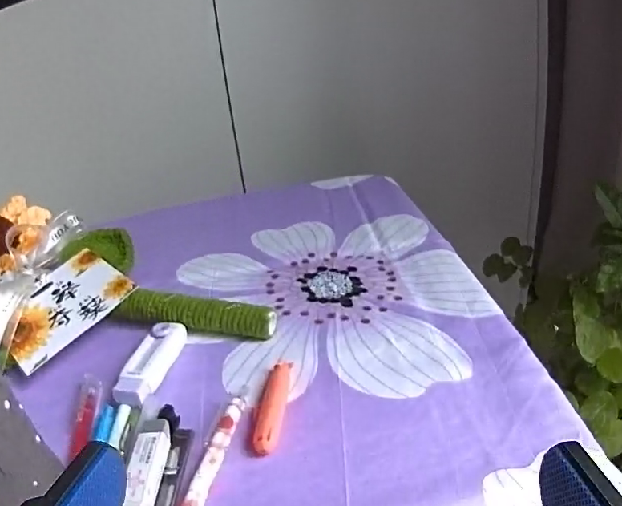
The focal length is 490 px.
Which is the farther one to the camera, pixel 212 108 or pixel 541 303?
pixel 212 108

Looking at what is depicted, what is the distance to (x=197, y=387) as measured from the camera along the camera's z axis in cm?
29.3

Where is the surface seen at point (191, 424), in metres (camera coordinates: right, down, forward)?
(-0.069, 0.097, 0.266)

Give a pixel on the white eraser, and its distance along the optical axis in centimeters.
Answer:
(143, 478), 20.9 centimeters

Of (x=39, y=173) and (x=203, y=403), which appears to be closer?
(x=203, y=403)

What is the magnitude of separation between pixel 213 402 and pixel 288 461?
0.067 meters

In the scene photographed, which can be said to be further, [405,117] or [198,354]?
[405,117]

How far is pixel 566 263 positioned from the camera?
0.880 metres

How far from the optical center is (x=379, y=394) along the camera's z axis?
271 mm

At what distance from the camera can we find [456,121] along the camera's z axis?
766mm

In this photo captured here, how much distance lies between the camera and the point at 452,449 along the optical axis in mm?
229

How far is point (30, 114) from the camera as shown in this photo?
0.636 meters

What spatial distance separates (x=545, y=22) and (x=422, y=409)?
0.732 meters

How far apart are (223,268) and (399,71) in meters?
0.465

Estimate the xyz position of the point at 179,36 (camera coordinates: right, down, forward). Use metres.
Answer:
(-0.186, -0.307, 0.634)

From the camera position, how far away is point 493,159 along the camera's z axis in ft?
2.660

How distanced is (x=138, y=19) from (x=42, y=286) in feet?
1.421

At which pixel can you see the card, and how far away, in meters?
[69, 309], 0.339 meters

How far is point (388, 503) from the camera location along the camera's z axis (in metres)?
0.205

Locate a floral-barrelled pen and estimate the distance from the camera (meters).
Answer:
(197, 482), 0.221 meters
